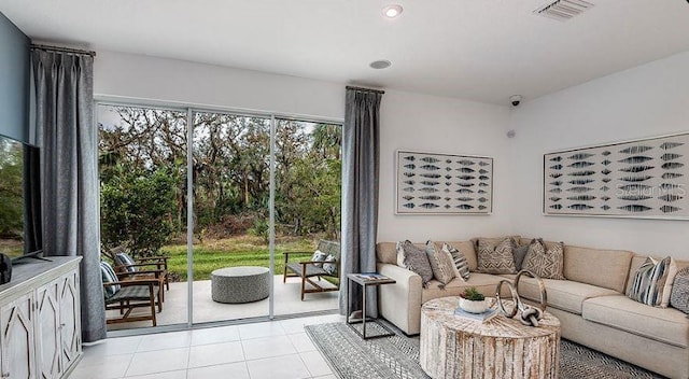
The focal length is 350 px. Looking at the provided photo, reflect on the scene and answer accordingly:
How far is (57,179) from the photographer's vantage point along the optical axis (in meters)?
3.05

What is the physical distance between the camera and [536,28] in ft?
9.23

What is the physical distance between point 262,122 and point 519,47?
2.69m

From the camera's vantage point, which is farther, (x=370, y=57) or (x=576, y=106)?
(x=576, y=106)

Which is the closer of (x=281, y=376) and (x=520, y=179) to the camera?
(x=281, y=376)

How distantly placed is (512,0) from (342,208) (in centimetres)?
259

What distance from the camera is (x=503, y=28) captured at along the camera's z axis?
281 cm

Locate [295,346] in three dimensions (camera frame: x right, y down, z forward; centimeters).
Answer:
(-45, 145, 327)

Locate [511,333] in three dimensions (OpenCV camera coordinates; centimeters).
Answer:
(110, 95, 233)

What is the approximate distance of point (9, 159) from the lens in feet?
7.73

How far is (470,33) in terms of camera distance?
2.91 meters

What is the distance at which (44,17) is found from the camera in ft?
8.88

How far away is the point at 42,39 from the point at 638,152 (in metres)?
5.69

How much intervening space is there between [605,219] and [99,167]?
532cm

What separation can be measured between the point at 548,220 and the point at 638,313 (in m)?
1.84

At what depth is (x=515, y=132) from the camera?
504 centimetres

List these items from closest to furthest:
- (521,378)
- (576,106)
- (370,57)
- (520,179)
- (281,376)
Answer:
1. (521,378)
2. (281,376)
3. (370,57)
4. (576,106)
5. (520,179)

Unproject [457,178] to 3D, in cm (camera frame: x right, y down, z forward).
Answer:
(151, -15, 475)

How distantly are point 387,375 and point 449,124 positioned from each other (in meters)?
3.24

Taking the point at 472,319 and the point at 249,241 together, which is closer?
the point at 472,319

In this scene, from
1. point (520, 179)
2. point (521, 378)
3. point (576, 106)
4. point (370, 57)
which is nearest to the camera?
point (521, 378)

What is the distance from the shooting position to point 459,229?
15.7 ft

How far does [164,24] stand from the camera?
2822mm
